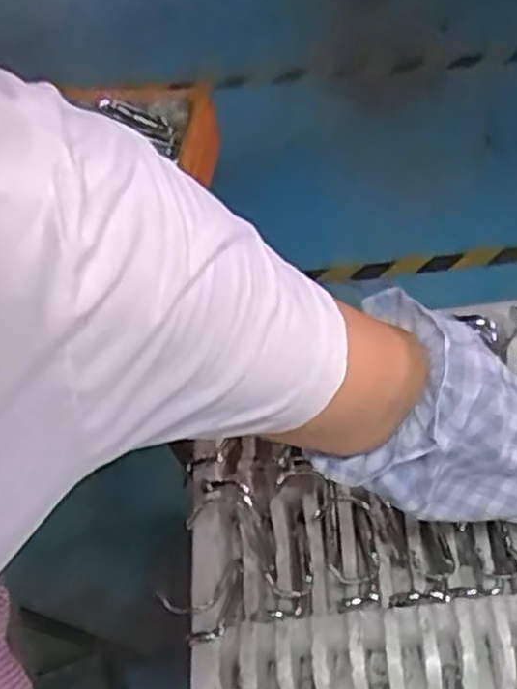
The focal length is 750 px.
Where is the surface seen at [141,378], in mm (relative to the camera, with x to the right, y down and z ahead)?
(-40, 14, 275)

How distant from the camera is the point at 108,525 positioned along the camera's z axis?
4.206ft

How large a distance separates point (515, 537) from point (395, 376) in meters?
0.424

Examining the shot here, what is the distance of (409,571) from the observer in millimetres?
716

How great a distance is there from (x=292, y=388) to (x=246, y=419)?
0.024 meters

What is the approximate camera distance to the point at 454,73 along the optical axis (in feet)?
6.932

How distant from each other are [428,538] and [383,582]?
2.57 inches

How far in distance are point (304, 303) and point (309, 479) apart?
0.441 meters

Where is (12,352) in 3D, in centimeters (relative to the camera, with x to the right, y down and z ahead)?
(-7.2, 0.4, 23.5)

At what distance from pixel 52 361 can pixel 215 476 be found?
0.552m

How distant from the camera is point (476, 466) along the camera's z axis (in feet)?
1.555

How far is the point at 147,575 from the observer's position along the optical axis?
1.258 metres

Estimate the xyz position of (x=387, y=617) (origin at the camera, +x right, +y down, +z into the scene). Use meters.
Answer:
(0.121, 0.256, 0.662)

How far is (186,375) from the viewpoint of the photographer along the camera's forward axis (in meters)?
0.287

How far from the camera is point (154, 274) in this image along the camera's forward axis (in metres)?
0.258

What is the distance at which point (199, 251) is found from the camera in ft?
0.893

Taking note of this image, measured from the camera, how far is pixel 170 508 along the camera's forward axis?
1.281 m
